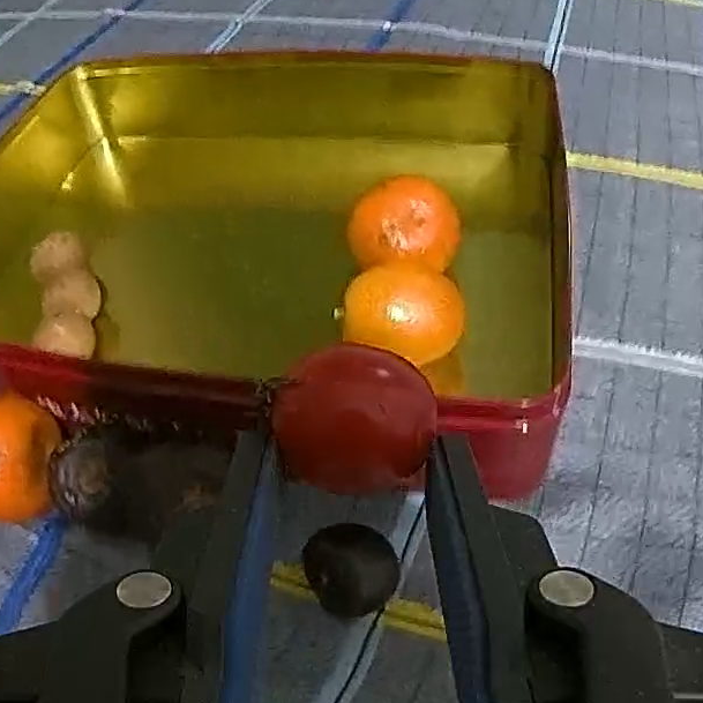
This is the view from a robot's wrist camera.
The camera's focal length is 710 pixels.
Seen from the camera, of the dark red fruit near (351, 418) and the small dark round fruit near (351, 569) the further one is the small dark round fruit.
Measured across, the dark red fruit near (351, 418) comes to 27 mm.
